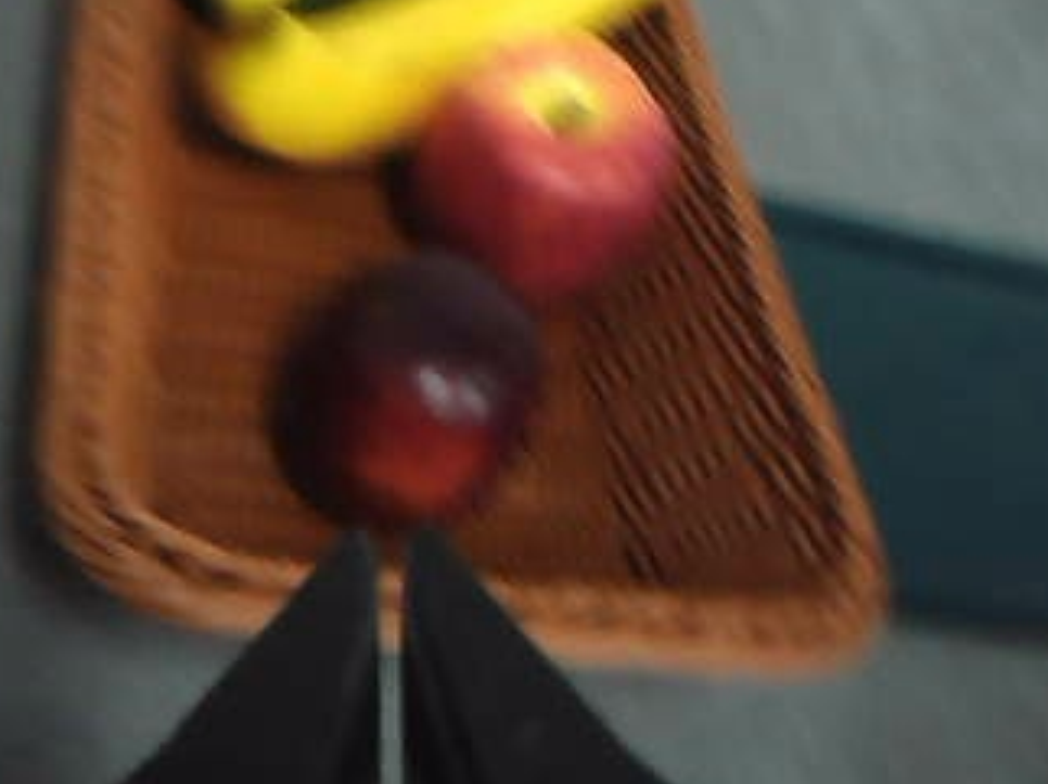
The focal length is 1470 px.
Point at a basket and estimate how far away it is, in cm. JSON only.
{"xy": [141, 255], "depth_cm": 35.3}
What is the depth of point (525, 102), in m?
0.394
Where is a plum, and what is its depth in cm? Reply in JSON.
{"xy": [411, 385], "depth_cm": 32.5}
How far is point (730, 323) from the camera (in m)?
0.400
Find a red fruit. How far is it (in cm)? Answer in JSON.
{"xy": [548, 161], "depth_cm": 38.3}
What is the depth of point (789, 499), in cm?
36.3
